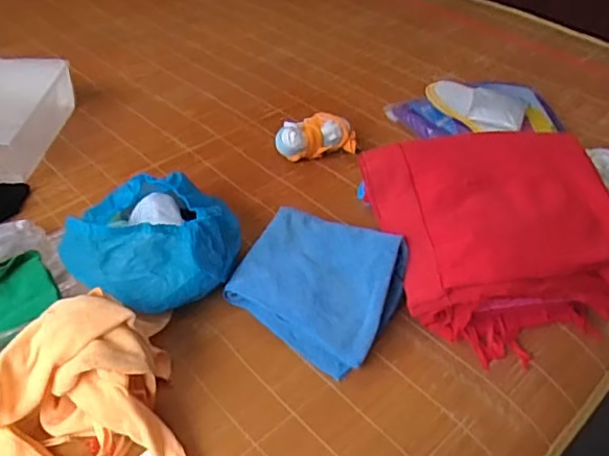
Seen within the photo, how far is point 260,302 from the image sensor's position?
0.64 metres

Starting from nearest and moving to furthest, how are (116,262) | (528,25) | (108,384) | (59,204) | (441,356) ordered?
(108,384)
(116,262)
(441,356)
(59,204)
(528,25)

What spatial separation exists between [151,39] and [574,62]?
2.955 feet

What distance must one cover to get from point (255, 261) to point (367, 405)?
20.5cm

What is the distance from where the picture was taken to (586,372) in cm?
68.1

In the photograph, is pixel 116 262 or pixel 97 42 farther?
pixel 97 42

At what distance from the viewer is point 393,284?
2.207ft

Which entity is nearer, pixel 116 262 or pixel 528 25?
pixel 116 262

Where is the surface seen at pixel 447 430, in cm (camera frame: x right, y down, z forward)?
(14.4, 20.4, 58.7)

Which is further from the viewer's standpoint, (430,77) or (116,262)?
(430,77)

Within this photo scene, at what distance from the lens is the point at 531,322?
2.240ft

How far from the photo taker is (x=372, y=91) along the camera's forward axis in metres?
1.11

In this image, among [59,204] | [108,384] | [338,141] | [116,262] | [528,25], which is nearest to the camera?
[108,384]

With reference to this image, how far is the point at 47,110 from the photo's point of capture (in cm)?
90.1

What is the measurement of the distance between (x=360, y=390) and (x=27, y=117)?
0.60m

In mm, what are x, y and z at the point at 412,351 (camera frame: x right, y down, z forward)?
(120, 138, 654)

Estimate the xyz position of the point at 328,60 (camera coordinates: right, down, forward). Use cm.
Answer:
(4.9, -34.4, 120.8)

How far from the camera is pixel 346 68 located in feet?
3.86

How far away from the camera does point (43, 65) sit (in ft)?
3.02

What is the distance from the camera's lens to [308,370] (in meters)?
0.62

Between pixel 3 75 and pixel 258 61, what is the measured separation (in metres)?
0.49

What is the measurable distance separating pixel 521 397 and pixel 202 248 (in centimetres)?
38.2

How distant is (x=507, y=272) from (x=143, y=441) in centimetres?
39.8
